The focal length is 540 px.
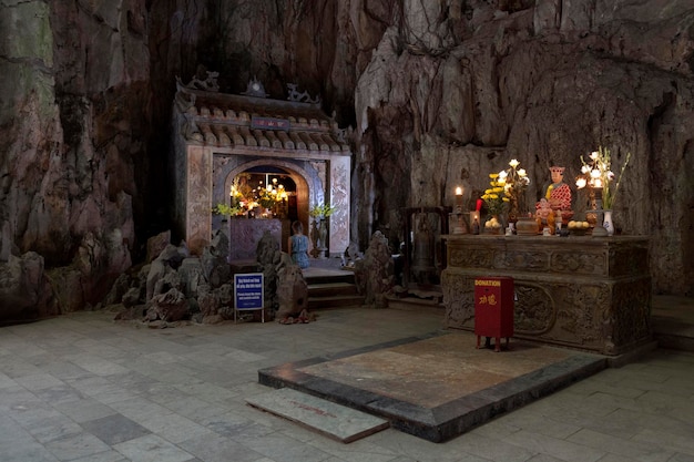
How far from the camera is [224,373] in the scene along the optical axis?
244 inches

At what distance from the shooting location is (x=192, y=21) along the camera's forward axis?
20281 mm

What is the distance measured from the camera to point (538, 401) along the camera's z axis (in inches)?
202

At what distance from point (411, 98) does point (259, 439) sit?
1319 centimetres

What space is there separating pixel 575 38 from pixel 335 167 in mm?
8104

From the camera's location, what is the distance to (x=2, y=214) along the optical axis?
10820 millimetres

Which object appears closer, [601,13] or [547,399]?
[547,399]

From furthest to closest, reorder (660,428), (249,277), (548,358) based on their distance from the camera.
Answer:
(249,277), (548,358), (660,428)

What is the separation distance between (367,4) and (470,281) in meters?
13.4

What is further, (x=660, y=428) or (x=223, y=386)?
(x=223, y=386)

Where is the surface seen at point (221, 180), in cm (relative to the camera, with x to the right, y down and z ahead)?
(-374, -152, 1592)

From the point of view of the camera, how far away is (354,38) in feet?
64.0

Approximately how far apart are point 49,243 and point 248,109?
7.81 m

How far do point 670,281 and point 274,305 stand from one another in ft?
26.7

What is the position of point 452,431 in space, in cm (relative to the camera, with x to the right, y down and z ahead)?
(84, 160, 426)

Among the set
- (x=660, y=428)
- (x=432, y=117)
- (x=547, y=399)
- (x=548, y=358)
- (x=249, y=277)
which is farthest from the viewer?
(x=432, y=117)

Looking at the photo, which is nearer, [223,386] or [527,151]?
[223,386]

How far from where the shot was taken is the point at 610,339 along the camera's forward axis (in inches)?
256

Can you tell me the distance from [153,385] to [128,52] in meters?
11.4

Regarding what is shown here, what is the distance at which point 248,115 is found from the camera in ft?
54.7

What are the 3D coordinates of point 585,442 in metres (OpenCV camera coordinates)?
(1.82, 1.61, 4.08)

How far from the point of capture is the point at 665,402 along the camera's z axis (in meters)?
5.05

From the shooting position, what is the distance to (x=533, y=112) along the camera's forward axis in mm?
13094
